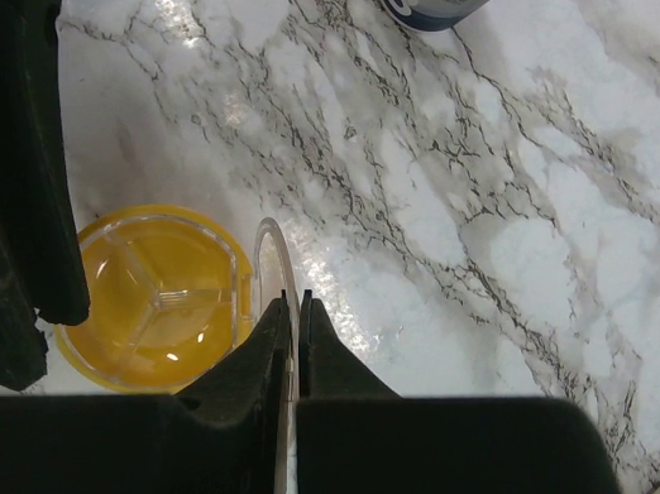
Q1. What is the distance between the camera and the surface at x=177, y=233?
A1. ~183 millimetres

Q2. Check: the surface at x=445, y=231 nearer than 560 millimetres to camera? Return a boolean.
A2. true

Q3. For this image, determine the depth of the surface at x=578, y=190.
A3. ~262 millimetres

Q4. Taking the surface at x=345, y=350 as the reference, how far behind it is the surface at x=532, y=239 in depth?
A4. ~157 millimetres

Q5. Along the viewing direction, how far away is the surface at x=544, y=56?
A5. ~250 millimetres

